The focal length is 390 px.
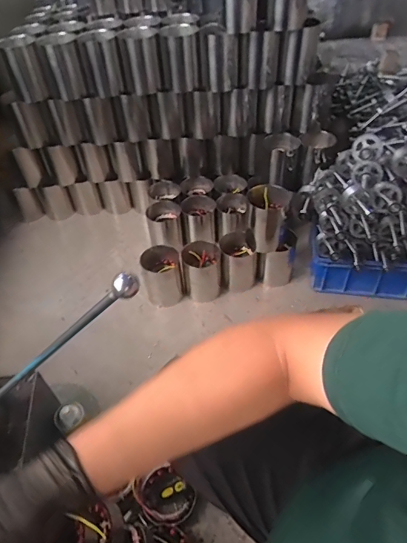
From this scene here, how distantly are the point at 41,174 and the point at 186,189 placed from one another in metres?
0.54

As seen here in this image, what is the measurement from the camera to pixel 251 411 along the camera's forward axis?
384 millimetres

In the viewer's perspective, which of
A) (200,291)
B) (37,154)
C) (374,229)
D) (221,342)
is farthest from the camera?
(37,154)

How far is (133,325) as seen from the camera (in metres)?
1.23

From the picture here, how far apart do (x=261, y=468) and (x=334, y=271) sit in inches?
32.17

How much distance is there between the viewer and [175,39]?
1.16m

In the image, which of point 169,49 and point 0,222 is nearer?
point 169,49

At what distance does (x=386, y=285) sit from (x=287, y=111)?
669 mm

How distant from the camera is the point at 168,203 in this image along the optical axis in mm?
1418

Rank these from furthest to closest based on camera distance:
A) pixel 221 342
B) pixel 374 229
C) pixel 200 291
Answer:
1. pixel 200 291
2. pixel 374 229
3. pixel 221 342

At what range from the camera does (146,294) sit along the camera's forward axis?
4.205 ft

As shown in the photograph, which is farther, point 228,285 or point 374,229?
point 228,285

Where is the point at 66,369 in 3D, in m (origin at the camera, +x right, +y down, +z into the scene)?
(-0.388, 0.278, 1.122)

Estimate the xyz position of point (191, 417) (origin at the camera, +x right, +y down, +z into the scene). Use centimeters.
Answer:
(-1.2, 13.7, 37.0)

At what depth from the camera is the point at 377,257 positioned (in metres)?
1.13

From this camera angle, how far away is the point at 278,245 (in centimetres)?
126.6

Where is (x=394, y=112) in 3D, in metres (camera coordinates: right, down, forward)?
(0.695, -0.578, 1.435)

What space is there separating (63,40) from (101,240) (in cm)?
71.9

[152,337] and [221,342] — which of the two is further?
[152,337]

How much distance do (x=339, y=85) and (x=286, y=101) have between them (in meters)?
0.55

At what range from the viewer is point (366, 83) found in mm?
1618

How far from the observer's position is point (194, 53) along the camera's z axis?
1.19 meters

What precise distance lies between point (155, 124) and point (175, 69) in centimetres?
20.0
